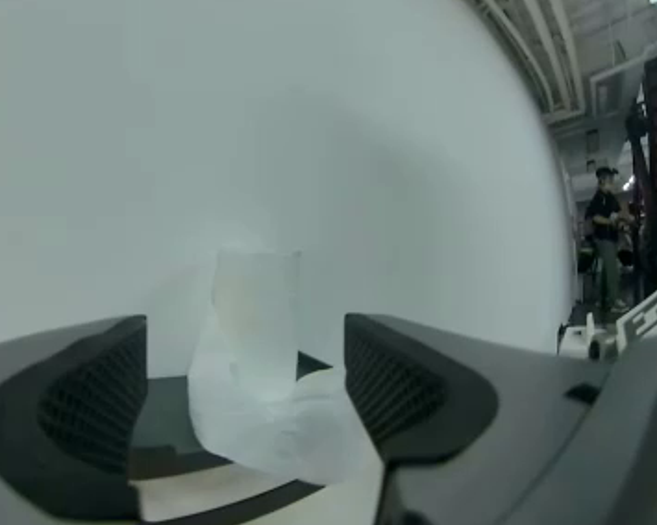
I want to know how far the surface at x=491, y=104 is from the surface at x=171, y=317.
Answer: 1120 millimetres
Which is farther from the spot the photo was taken from, the surface at x=171, y=317 or the surface at x=369, y=73?
Answer: The surface at x=369, y=73
Given 290 millimetres, is the surface at x=91, y=318 nearer the camera than that? Reply YES or NO.
Answer: YES
As seen in the photo, which lies farther from the camera: the surface at x=398, y=124 or the surface at x=491, y=104?
Answer: The surface at x=491, y=104
